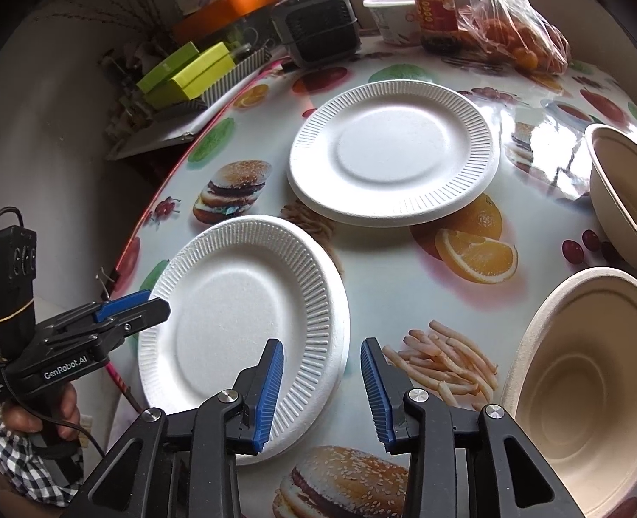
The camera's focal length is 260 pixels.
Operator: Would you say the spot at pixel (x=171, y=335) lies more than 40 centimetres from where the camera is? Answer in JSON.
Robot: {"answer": false}
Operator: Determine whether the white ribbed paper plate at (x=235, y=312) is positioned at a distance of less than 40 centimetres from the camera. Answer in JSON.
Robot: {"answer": true}
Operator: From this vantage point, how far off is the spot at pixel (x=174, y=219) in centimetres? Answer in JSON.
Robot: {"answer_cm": 27.2}
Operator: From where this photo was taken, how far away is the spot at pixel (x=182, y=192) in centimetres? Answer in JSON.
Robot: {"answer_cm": 29.3}
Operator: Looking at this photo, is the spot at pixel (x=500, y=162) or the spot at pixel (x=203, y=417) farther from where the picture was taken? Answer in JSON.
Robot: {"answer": "spot at pixel (x=500, y=162)"}
